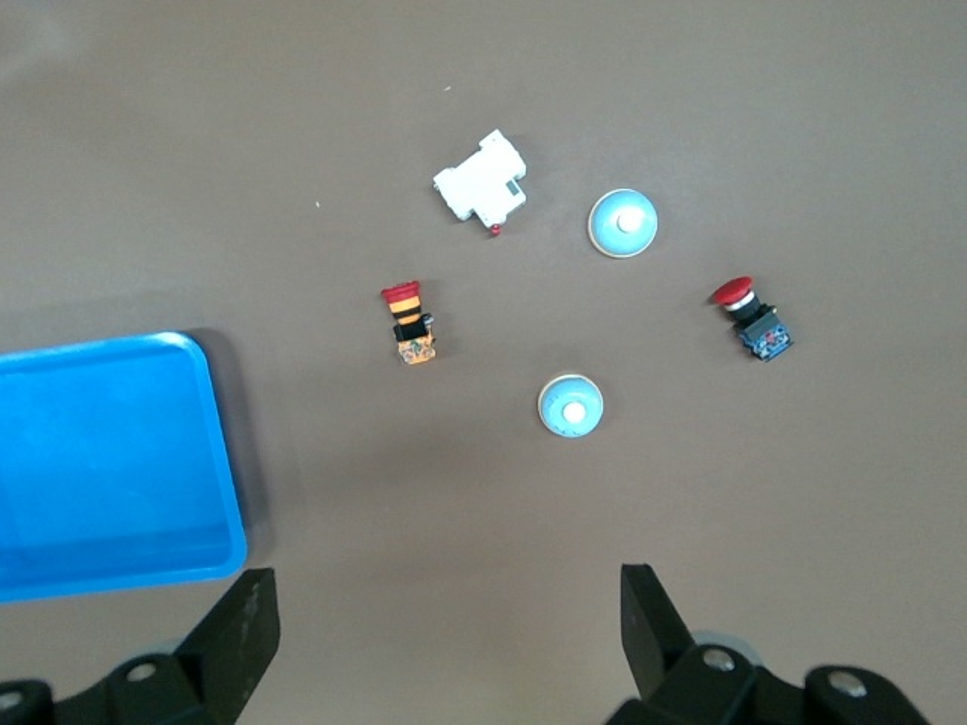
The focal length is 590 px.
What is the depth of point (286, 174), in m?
0.569
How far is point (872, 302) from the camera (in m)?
0.561
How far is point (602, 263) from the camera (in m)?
0.570
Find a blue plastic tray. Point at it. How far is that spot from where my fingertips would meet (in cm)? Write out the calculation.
Where the fingertips would meet: at (448, 577), depth ≈ 16.4 cm
Blue plastic tray: at (118, 499), depth ≈ 63.1 cm
Ahead = object depth − fingertip depth = 63.1 − 16.4 = 46.7 cm
Right of the fingertips ≈ -39.0 cm
Down from the fingertips ≈ 8.6 cm
Total distance = √(ahead² + right² + down²) = √(46.7² + (-39.0)² + 8.6²) = 61.4 cm
